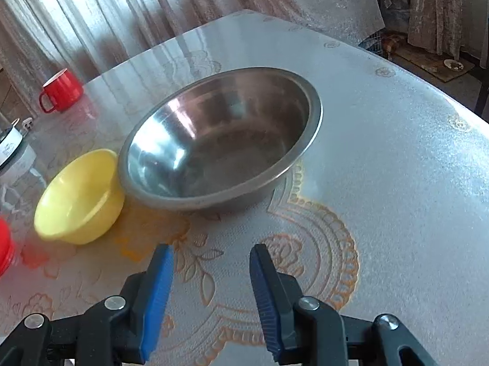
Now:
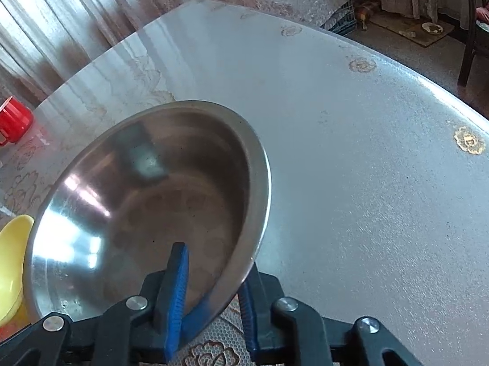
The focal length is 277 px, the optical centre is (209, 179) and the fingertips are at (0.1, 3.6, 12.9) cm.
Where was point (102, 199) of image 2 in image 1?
[190, 124]
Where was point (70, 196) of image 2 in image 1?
[171, 114]
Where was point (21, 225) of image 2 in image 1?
[93, 156]
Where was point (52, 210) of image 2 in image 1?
[155, 120]
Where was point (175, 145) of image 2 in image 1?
[250, 97]
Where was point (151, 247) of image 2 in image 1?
[221, 165]
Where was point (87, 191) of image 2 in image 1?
[182, 115]
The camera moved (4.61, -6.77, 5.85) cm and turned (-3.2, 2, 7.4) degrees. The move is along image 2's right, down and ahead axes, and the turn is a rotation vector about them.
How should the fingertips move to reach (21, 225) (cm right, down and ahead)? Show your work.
In image 1: (93, 156)
Lens distortion: too large to triangulate
Estimated depth ~ 22.8 cm
Right of the camera ~ -18.9 cm
Down from the camera ~ 4.7 cm
Offset = (right, down, depth) - fingertips = (-18.9, 4.7, 22.8) - (0.1, 3.6, 12.9) = (-19.0, 1.1, 9.9) cm
Between the fingers? no
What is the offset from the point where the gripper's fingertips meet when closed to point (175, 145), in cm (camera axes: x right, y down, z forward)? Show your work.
In image 1: (250, 97)
Lens distortion: too large to triangulate
Estimated depth ~ 17.8 cm
Right of the camera = (x - centre x) * depth / focal length = (175 - 209) * 17.8 / 277 = -2.2 cm
Down from the camera = (y - centre y) * depth / focal length = (145 - 179) * 17.8 / 277 = -2.2 cm
Offset = (right, down, depth) - fingertips = (-2.2, -2.2, 17.8) - (0.1, 3.6, 12.9) = (-2.3, -5.8, 4.9) cm
Between the fingers? no
